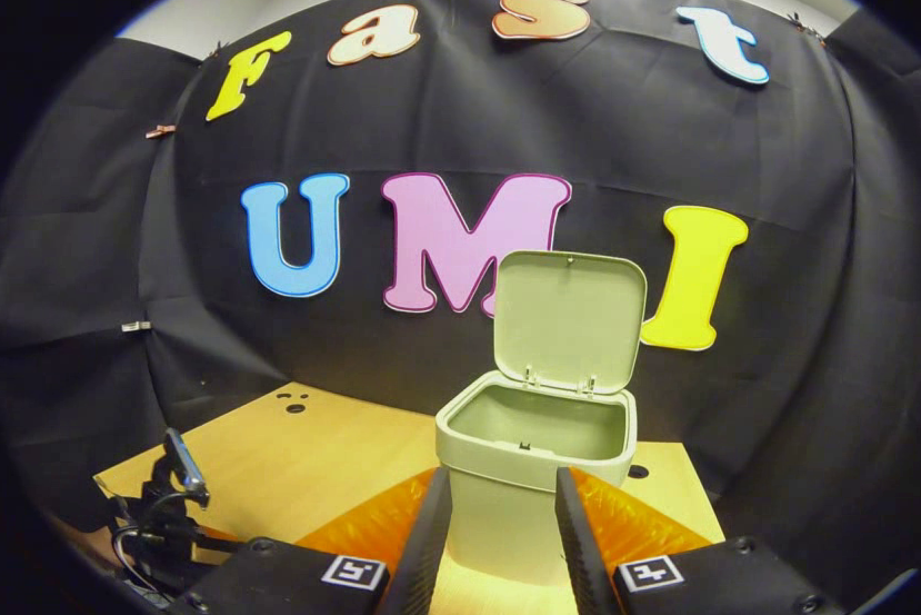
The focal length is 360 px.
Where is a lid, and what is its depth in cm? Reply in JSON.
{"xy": [571, 295], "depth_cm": 44.1}
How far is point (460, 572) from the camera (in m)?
0.38
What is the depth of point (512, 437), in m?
0.54
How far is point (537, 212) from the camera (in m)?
0.59
